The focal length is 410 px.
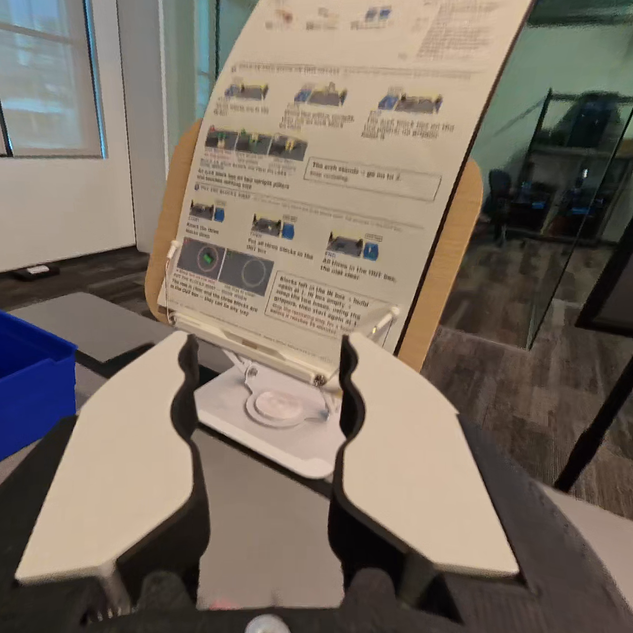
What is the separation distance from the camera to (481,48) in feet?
1.28

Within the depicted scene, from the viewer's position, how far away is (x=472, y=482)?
7.7 cm

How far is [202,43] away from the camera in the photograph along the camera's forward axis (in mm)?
3907

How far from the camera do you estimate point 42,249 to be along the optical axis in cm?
286.9

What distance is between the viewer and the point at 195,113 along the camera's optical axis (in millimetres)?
3411

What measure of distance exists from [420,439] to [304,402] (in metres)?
0.49

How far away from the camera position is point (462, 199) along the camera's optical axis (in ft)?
1.20

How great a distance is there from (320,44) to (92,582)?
501mm

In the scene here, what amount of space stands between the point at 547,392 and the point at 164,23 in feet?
11.59

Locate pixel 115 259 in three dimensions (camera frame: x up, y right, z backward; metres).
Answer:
(0.464, -1.719, -3.356)

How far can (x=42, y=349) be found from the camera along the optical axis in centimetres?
46.4

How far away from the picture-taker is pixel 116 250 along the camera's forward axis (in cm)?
356.2

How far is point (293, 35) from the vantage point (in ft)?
1.52

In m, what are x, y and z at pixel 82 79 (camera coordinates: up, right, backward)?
(1.685, -1.708, -2.962)

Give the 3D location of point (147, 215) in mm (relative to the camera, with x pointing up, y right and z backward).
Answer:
(840, -1475, -3467)

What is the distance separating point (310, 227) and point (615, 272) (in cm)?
55.1

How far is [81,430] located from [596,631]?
0.09m
